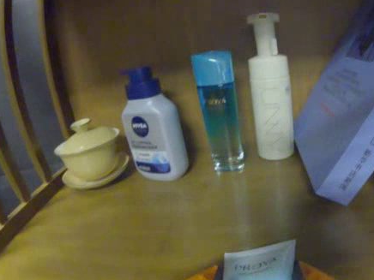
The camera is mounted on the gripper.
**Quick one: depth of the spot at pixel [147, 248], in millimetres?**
About 213 millimetres from the camera.

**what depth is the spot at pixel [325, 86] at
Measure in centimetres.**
The camera is 28.2 centimetres from the spot at pixel [325, 86].

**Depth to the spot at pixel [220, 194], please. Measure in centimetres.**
Maybe 27.0 centimetres.

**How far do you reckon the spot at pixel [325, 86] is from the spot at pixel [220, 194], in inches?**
roughly 7.1 inches

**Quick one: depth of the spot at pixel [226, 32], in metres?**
It's roughly 0.324 metres from the lens.

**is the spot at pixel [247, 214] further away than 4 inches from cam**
yes

